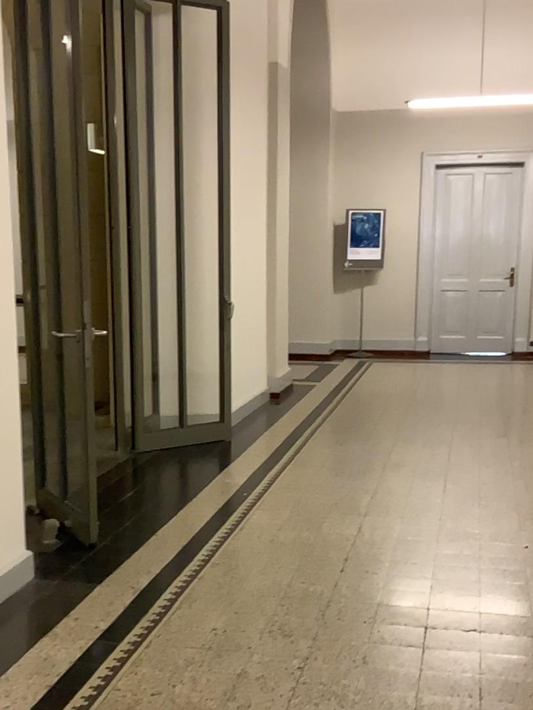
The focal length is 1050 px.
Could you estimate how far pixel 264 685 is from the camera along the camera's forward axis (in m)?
3.44

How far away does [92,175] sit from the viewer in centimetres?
496

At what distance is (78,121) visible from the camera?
479 centimetres

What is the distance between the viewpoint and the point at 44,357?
15.0 feet

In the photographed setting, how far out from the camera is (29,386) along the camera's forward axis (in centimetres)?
454

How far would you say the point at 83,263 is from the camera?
4.88 meters

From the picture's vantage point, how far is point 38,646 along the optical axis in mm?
3731

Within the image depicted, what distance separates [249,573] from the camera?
455 cm
